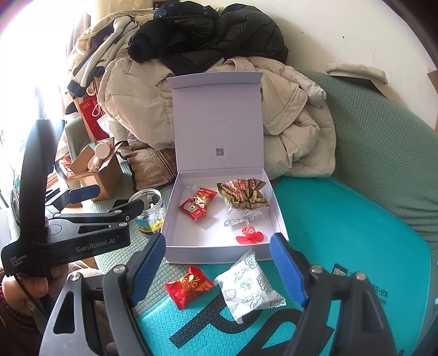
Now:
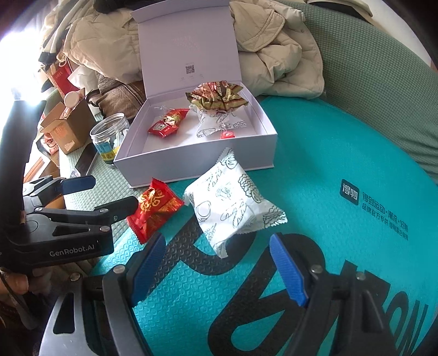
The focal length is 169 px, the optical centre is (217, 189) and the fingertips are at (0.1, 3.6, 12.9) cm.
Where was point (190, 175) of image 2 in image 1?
[217, 261]
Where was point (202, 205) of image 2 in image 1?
[230, 291]
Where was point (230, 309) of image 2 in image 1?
[241, 354]
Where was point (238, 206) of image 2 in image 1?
[255, 296]
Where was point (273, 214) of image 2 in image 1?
[277, 300]
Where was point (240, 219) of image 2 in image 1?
[255, 303]
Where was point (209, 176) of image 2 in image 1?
[236, 272]
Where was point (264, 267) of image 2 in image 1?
[266, 330]
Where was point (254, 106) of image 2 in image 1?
[273, 205]
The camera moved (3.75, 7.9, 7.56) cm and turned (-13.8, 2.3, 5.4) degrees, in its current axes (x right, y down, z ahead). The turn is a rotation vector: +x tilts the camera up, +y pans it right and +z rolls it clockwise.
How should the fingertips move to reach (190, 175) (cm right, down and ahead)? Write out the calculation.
Same point in image 1: (217, 261)
Lens distortion: too large to triangulate
Depth by eye ≈ 23.5 cm
Right of the camera = (x - centre x) · depth / focal length = (190 - 217) · 23.5 / 169 = -3.8 cm
Down from the camera = (y - centre y) · depth / focal length = (175 - 189) · 23.5 / 169 = -1.9 cm
Offset = (right, down, depth) - fingertips = (-3.8, -1.9, 23.5) - (0.1, 3.6, 12.9) = (-3.9, -5.5, 10.6) cm
Between the fingers? no
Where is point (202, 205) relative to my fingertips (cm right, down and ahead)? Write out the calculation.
Same point in image 1: (230, 291)
Lens distortion: too large to triangulate
Depth by eye ≈ 18.0 cm
Right of the camera = (x - centre x) · depth / focal length = (202 - 217) · 18.0 / 169 = -1.6 cm
Down from the camera = (y - centre y) · depth / focal length = (205 - 189) · 18.0 / 169 = 1.7 cm
Offset = (right, down, depth) - fingertips = (-1.6, 1.7, 18.0) - (0.1, 3.6, 12.9) = (-1.7, -1.9, 5.1) cm
Between the fingers? no
